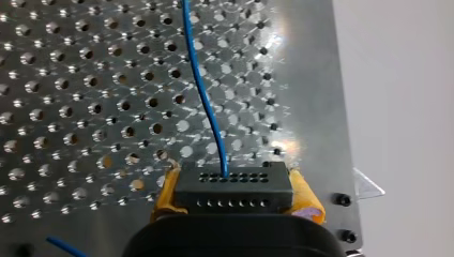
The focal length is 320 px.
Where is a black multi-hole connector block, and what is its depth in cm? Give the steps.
Position in the image: (256, 191)
Endpoints: (175, 188), (290, 187)
Size in pixels = √((290 - 175)² + (188 - 187)²) = 115 px
Actual size ≈ 3.9 cm
Distance from the camera = focal length × actual size / size in pixels = 320 × 3.9 / 115 = 10.9 cm
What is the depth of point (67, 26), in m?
0.231
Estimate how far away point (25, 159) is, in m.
0.228
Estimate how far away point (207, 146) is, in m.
0.246
